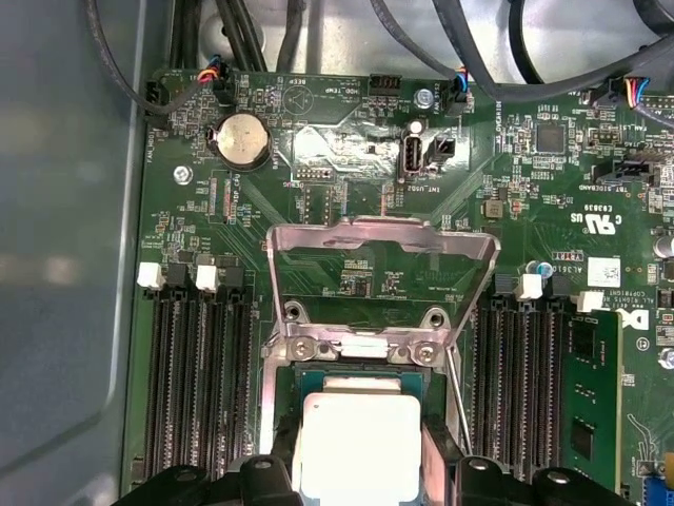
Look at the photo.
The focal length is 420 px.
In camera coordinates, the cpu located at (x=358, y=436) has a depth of 0.15 meters.
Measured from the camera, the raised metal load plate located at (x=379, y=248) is 0.16 meters away.
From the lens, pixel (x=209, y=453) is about 0.16 meters away.
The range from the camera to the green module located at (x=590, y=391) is 0.14 meters.
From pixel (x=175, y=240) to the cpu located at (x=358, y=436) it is 0.10 meters.
